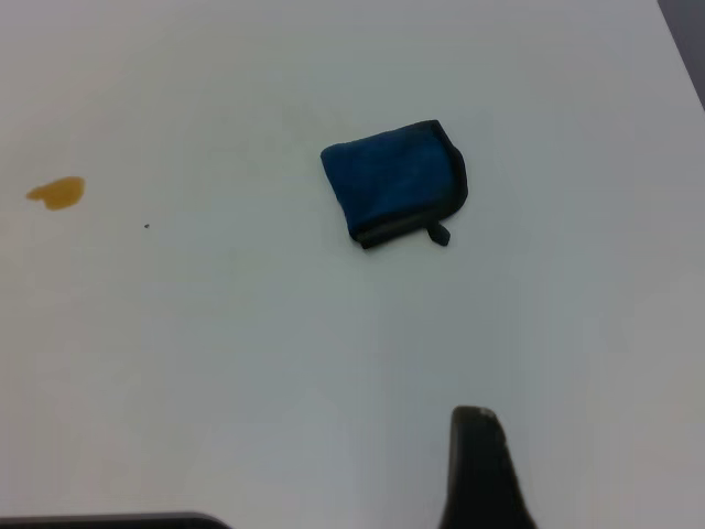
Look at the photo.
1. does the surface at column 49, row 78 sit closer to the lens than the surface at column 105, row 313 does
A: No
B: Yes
A: No
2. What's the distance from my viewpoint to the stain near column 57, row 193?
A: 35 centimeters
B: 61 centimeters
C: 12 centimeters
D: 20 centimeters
B: 61 centimeters
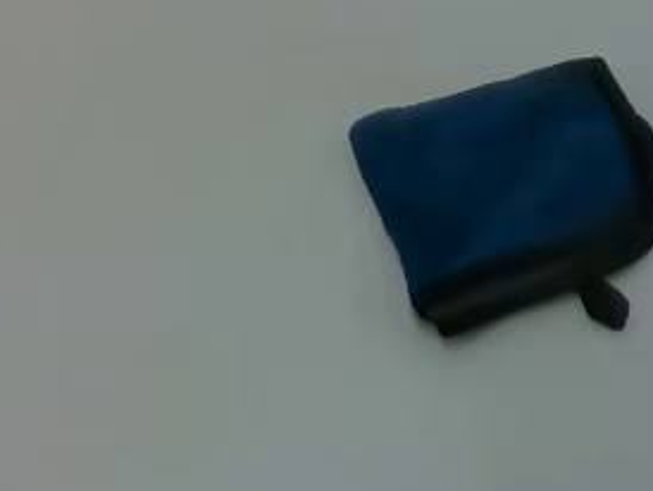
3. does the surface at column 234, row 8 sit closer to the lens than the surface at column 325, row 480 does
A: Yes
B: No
B: No
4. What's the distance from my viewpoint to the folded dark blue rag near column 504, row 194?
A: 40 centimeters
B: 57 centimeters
B: 57 centimeters
